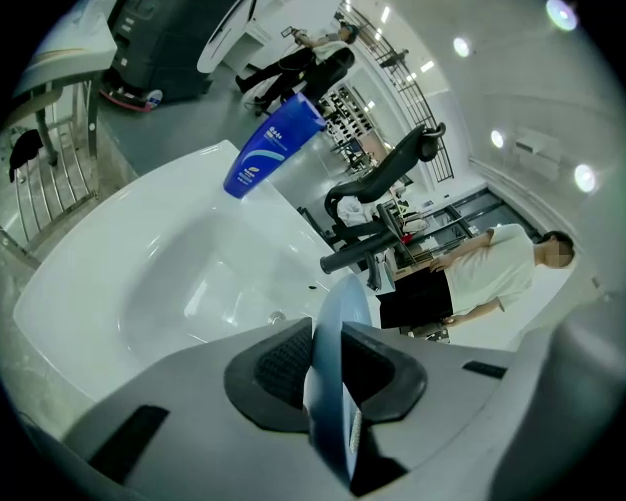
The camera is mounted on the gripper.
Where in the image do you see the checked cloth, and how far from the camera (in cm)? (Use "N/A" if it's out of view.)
N/A
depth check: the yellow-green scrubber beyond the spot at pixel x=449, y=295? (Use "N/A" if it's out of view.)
N/A
plate visible?
Yes
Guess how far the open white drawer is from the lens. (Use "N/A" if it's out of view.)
N/A
